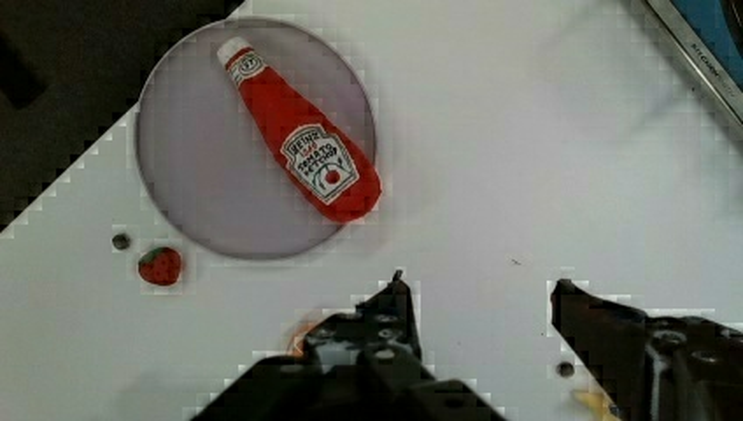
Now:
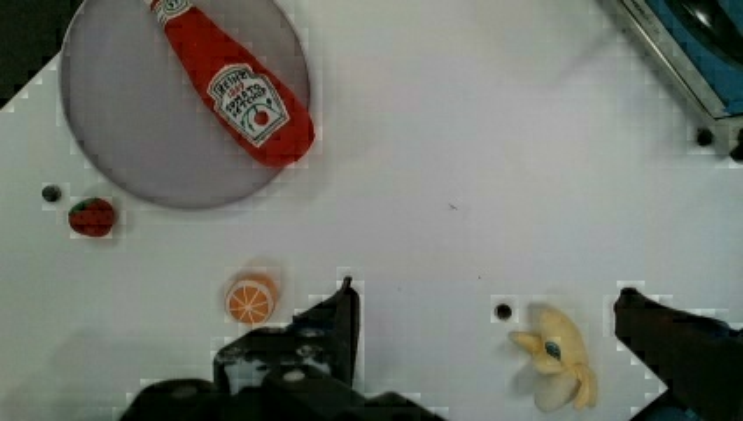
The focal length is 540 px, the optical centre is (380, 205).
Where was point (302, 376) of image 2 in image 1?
on the gripper
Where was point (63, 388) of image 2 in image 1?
out of view
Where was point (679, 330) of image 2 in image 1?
on the gripper
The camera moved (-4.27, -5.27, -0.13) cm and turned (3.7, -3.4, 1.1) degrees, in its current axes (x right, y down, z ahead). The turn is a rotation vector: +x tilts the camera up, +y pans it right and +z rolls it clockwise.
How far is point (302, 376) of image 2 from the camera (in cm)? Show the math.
Match in image 1: it moves with the camera, so can't triangulate
Depth ~ 10.1 cm
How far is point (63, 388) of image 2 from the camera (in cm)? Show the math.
Match in image 1: out of view, so can't triangulate
Depth ~ 54.7 cm
